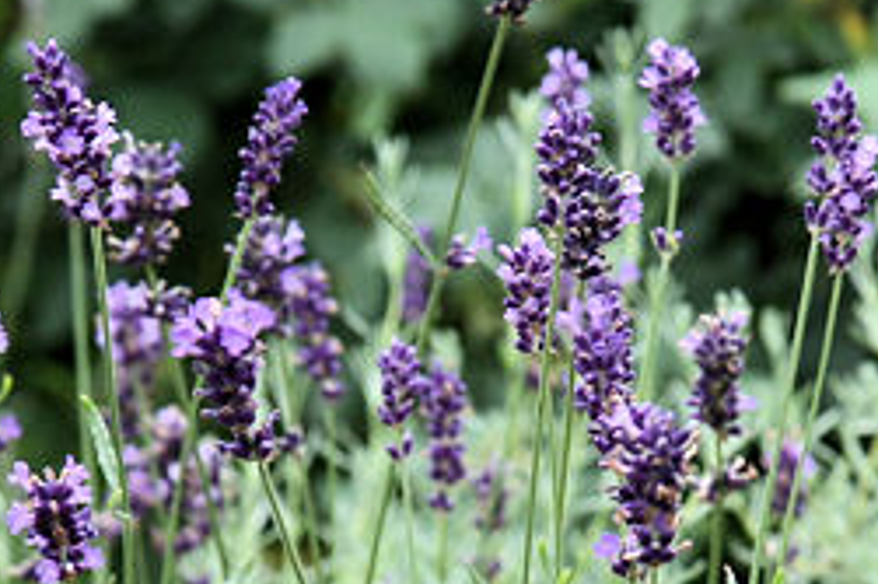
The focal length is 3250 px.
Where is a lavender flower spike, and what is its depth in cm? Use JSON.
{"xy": [841, 176], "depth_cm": 69.4}
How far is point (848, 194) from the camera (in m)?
0.693
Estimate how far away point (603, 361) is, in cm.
70.1
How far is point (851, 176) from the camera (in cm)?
69.2
